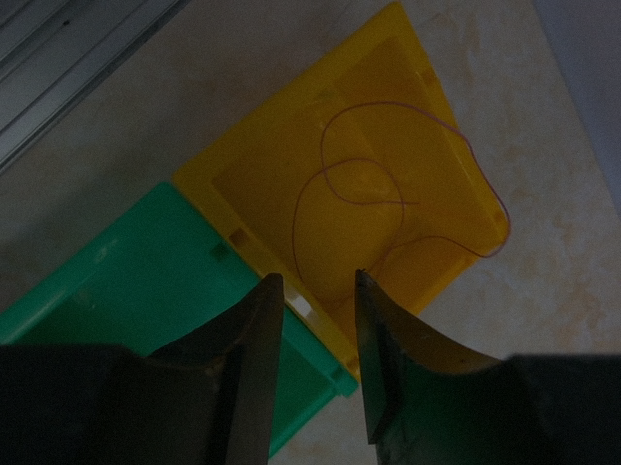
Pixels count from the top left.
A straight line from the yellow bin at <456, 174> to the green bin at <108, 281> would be 0.20 meters long.
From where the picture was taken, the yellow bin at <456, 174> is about 0.20 meters away.
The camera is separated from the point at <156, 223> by 0.14 meters.
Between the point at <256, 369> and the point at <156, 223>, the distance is 0.08 meters.
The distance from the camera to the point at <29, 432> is 0.03 meters.
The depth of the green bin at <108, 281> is 0.21 meters.
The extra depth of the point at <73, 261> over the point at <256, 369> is 0.04 meters.
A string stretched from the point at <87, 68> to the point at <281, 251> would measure 0.15 meters.
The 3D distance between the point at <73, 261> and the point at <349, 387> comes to 0.14 meters.
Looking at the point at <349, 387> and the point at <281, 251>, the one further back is the point at <281, 251>.
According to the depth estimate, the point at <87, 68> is 0.20 meters from the camera.
